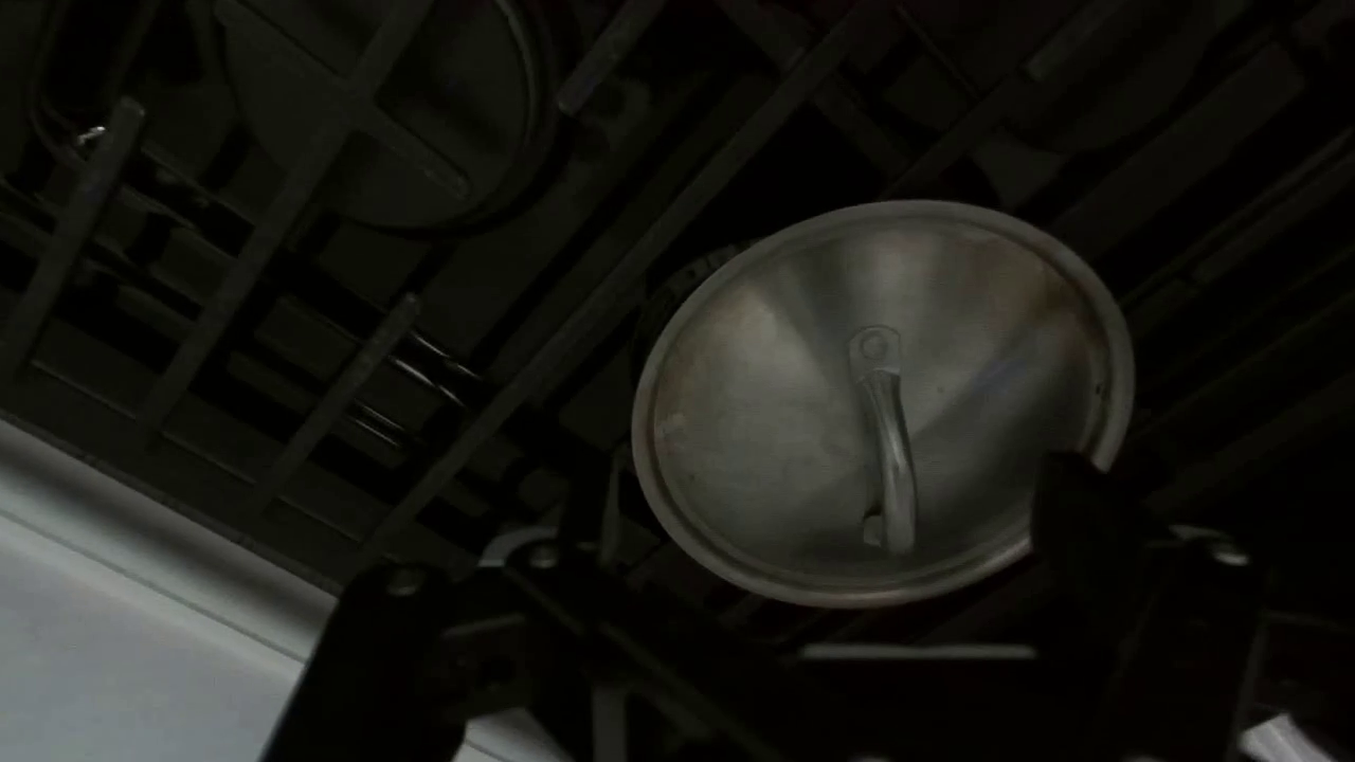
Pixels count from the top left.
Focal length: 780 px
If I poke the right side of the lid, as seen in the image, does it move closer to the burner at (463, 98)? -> Yes.
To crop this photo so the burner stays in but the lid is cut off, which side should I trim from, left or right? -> Right.
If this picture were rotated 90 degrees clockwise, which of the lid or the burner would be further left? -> The lid.
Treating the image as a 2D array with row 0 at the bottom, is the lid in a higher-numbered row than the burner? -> No.
